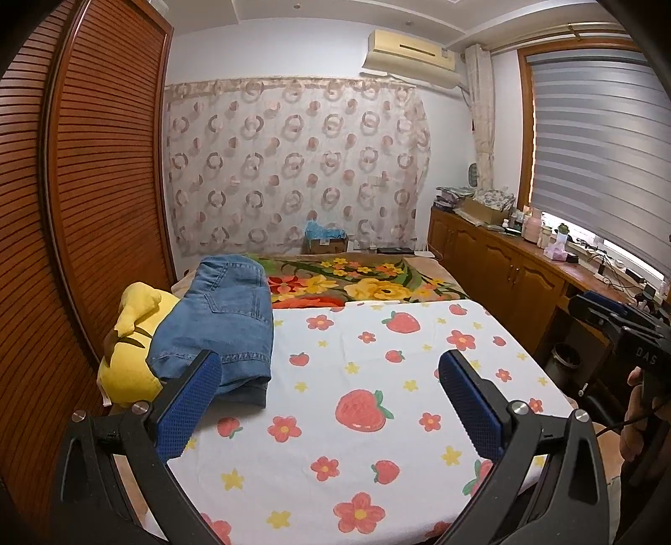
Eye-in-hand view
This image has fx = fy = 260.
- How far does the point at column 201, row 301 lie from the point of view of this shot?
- Maybe 0.39 m.
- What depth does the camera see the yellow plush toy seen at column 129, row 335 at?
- 0.49 m, roughly.
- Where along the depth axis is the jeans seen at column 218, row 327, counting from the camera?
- 0.34 m from the camera.
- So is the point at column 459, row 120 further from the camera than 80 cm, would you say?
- Yep
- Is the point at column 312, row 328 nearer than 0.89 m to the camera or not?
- Yep
